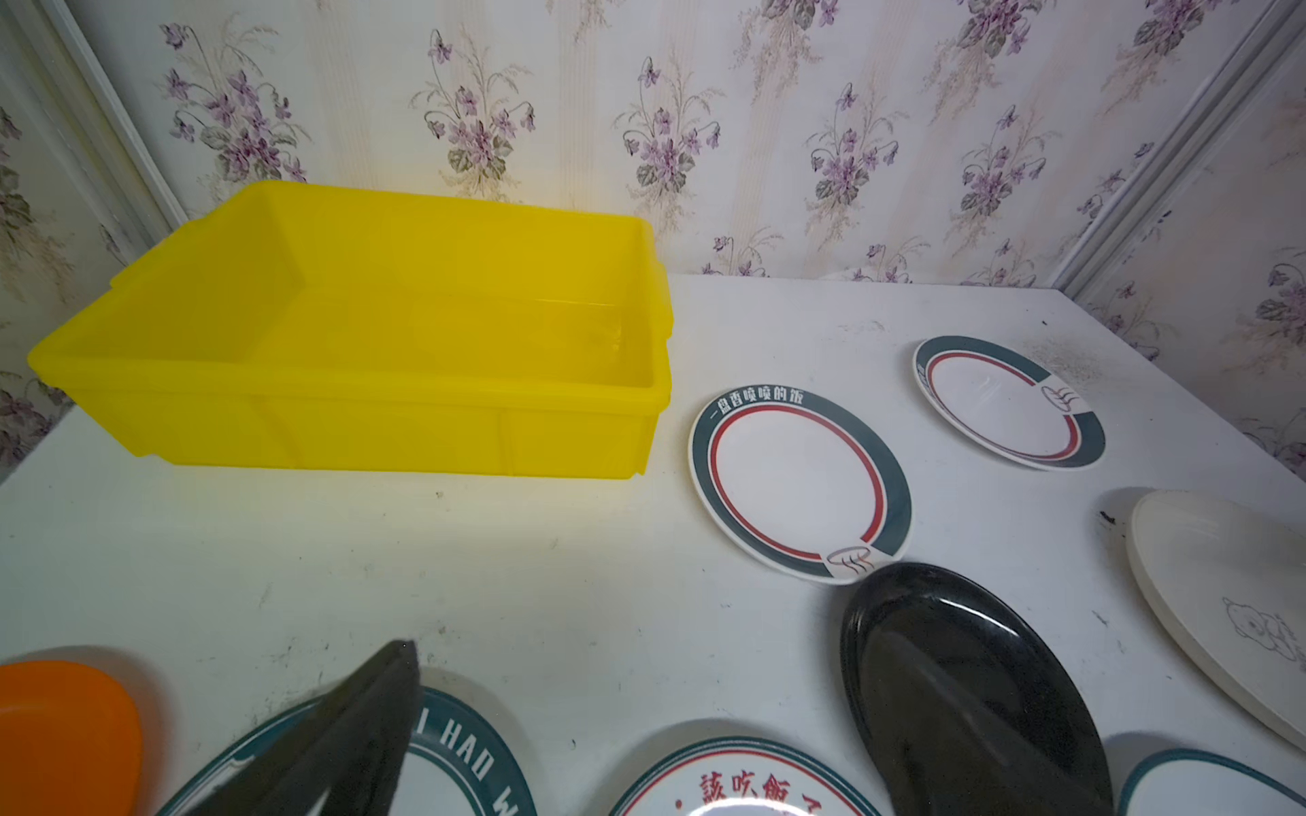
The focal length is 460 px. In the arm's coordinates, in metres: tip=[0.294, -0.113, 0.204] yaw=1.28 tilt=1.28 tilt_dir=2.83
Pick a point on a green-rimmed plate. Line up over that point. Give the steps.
Green-rimmed plate: at (466, 759)
Going straight down, the gripper lands: below the picture
Offset right in the picture ≈ -0.067 m
Offset up in the picture ≈ 0.019 m
Picture right, in the arm's axes = (cos(yaw), sin(yaw)) = (cos(1.28), sin(1.28)) = (0.287, 0.958)
Picture up, in the arm's axes = (-sin(yaw), cos(yaw)) = (-0.958, 0.287)
Move = offset right × picture right + offset up × picture up = -0.067 × (0.287, 0.958) + 0.019 × (-0.958, 0.287) = (-0.037, -0.059) m
Goal = tip + move = (0.294, -0.113) + (-0.037, -0.059) = (0.257, -0.172) m
Length of the move = √((-0.037)² + (-0.059)²) = 0.070 m
Lined up before the move (within 0.02 m)? 0.070 ≥ 0.02, so no
